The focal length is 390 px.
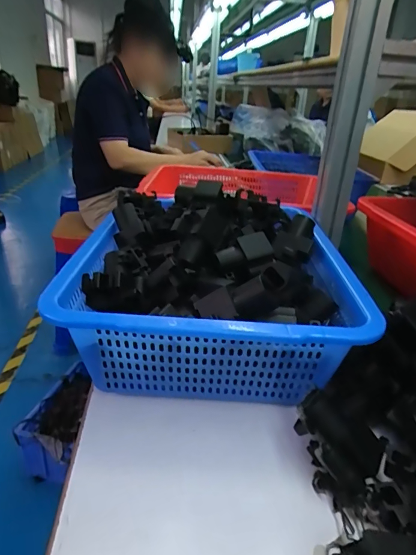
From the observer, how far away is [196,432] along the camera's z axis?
368mm

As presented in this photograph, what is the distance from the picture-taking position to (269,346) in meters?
0.34

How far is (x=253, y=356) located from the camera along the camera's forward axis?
35.0cm

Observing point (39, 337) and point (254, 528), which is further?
point (39, 337)

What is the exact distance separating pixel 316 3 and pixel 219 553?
2544 mm

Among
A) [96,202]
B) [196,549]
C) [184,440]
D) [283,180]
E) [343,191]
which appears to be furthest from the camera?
[96,202]

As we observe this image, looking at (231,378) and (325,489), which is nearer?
(325,489)

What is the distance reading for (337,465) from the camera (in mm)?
306

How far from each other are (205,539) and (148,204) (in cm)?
41.8

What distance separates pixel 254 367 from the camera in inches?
14.20

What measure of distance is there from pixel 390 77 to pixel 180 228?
1.105 feet

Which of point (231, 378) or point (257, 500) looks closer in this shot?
point (257, 500)

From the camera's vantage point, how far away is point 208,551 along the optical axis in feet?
0.91

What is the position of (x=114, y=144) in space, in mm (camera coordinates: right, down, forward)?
(-335, -477, 1399)

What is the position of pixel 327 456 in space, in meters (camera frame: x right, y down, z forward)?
(0.093, 0.140, 0.307)

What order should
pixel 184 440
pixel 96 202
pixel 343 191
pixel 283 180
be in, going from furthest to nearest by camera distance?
pixel 96 202, pixel 283 180, pixel 343 191, pixel 184 440

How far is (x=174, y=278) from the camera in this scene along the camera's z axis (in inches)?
15.99

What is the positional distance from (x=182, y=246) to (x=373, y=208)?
40.9 cm

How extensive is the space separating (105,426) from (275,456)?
6.32 inches

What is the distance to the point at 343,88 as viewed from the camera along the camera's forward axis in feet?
1.68

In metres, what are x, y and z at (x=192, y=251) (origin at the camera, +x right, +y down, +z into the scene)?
(-0.018, -0.031, 0.458)

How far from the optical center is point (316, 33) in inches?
82.58

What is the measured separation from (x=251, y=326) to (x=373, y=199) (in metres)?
0.53
